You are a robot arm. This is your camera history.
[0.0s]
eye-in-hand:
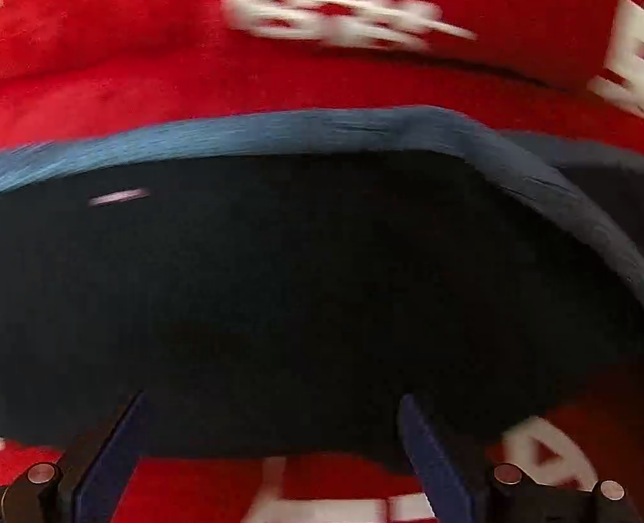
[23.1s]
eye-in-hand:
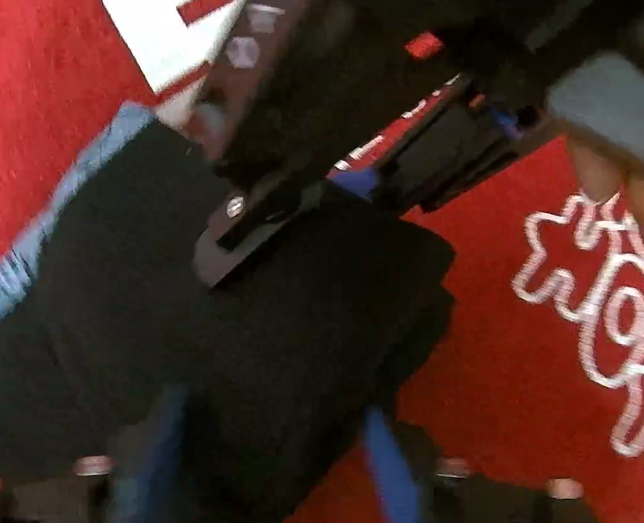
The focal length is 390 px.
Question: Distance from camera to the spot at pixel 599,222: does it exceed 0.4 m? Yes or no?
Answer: No

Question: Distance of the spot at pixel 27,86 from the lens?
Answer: 0.201 m

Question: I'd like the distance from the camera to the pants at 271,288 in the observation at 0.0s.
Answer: 0.217 m

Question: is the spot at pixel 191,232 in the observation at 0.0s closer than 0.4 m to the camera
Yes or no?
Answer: Yes

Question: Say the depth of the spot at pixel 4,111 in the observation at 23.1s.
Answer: 0.196 m

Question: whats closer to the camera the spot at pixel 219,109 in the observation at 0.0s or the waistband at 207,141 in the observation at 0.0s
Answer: The waistband at 207,141 in the observation at 0.0s

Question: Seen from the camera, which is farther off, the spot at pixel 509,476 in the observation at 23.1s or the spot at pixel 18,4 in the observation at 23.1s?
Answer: The spot at pixel 18,4 in the observation at 23.1s

